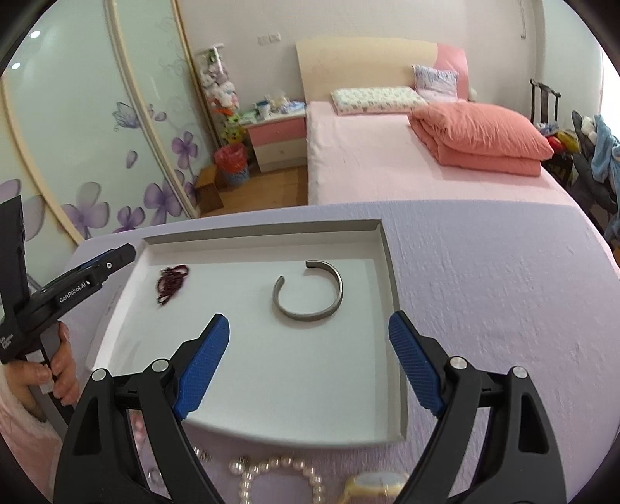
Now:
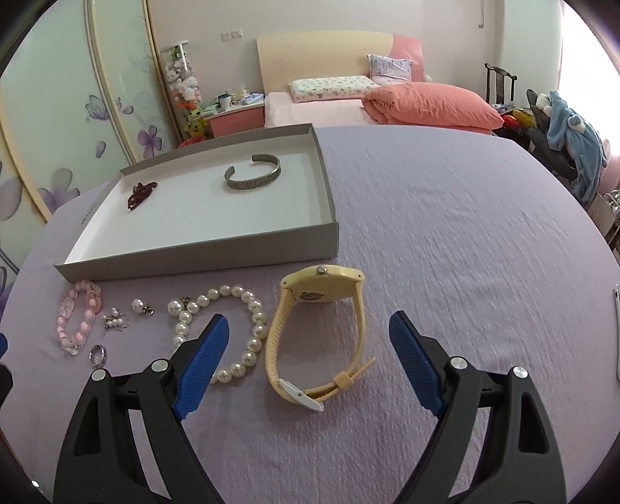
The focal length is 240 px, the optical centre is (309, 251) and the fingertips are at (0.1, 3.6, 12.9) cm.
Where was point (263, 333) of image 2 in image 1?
[322, 503]
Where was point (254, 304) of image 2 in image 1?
[314, 479]
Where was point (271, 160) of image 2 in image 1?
[330, 270]
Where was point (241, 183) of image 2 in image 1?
[295, 312]
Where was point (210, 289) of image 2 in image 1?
[271, 457]
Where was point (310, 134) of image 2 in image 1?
[379, 232]
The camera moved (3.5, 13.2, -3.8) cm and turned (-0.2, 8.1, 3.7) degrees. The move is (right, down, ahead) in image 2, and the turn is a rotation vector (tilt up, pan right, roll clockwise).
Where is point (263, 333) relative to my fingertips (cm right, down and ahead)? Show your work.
Same point in image 1: (322, 503)
Lens distortion: too large to triangulate
Depth by eye ~ 14.0 cm
Right of the camera ~ -2.8 cm
Down from the camera ~ 5.0 cm
Offset = (right, down, depth) - fingertips = (-2.8, 5.0, 14.0) - (0.1, 3.6, 12.9) = (-2.9, 1.4, 1.1) cm
Would closing now pinch that exact spot? maybe
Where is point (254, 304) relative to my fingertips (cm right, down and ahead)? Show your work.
Same point in image 1: (314, 479)
Lens distortion: too large to triangulate
Depth by eye ~ 15.1 cm
Right of the camera ~ -3.6 cm
Down from the camera ~ 3.4 cm
Offset = (right, down, depth) - fingertips = (-3.6, 3.4, 15.1) - (0.1, 3.6, 12.9) = (-3.7, -0.2, 2.2) cm
Would closing now pinch that exact spot? no
